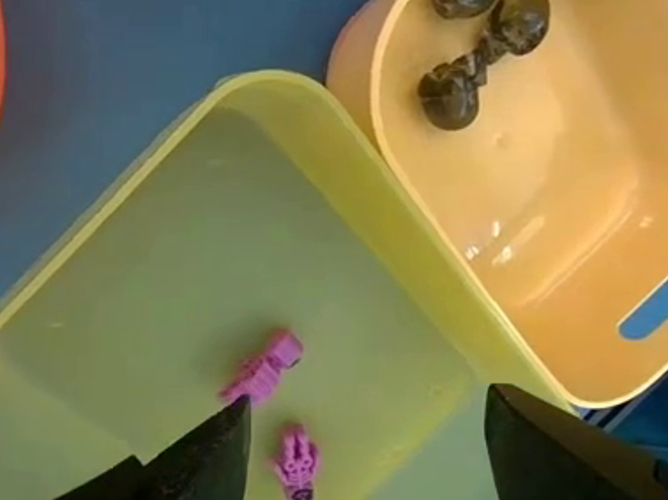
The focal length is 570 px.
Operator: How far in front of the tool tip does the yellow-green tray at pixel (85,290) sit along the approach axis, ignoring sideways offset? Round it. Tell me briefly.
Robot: About 8 cm.
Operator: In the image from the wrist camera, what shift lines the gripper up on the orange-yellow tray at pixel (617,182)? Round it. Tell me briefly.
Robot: That's 12 cm to the right and 3 cm up.
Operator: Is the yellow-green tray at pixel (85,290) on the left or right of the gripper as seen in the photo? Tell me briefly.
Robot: Left, no doubt.
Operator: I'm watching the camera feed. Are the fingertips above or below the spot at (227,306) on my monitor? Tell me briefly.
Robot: In the image, the fingertips are below the spot at (227,306).
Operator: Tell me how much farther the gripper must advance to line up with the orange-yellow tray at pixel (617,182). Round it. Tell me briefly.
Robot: About 13 cm.
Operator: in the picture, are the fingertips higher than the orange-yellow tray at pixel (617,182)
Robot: No.
